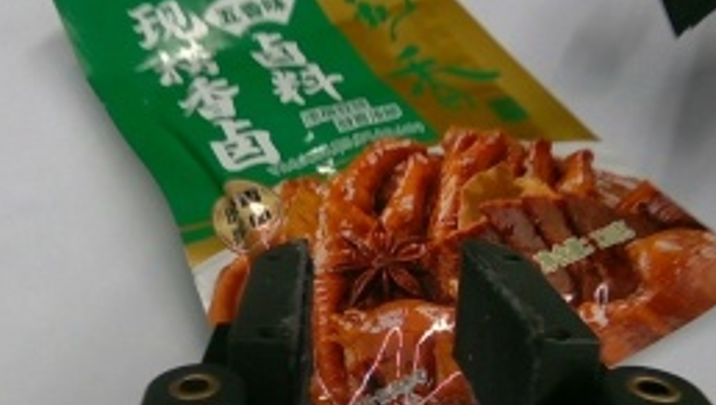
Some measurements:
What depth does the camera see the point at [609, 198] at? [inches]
The camera is 8 in from the point at [609, 198].

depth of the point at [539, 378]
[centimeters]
Looks like 7 cm.

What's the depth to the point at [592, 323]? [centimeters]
Its depth is about 18 cm.

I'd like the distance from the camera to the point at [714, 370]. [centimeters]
It's 19 cm away.

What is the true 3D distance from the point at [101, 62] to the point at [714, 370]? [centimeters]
About 24 cm, straight-line.

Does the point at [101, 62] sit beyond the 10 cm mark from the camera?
Yes

